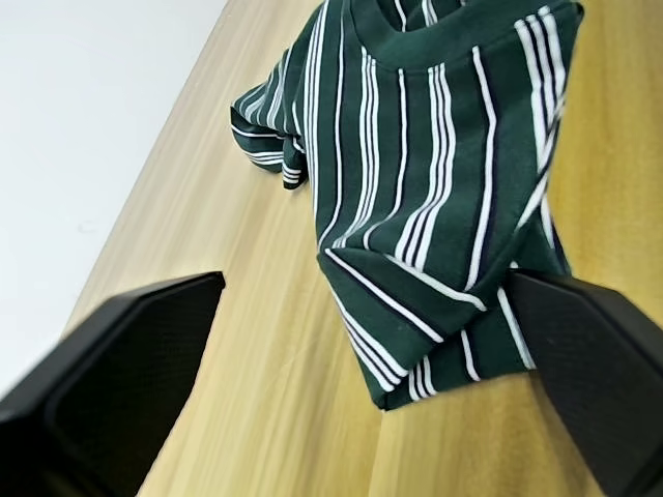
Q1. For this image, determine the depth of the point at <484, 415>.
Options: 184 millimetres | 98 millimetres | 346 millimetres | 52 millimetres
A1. 98 millimetres

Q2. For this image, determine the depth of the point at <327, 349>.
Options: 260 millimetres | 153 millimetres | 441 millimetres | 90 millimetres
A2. 153 millimetres

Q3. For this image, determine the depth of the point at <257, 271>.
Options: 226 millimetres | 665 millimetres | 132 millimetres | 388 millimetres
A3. 226 millimetres

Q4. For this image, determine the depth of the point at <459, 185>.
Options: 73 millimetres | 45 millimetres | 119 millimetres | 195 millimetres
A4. 119 millimetres

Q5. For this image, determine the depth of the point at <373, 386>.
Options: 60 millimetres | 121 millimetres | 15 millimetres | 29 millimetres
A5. 121 millimetres

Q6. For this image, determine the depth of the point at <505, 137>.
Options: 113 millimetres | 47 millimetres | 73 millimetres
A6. 113 millimetres

